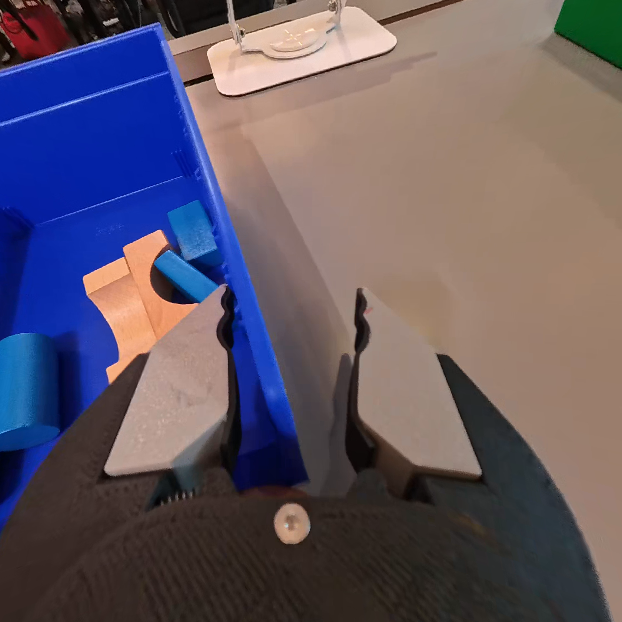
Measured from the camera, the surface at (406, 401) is 3.1 inches away.
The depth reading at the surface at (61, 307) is 8.3 inches.
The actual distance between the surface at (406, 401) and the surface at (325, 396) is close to 3.8 inches.
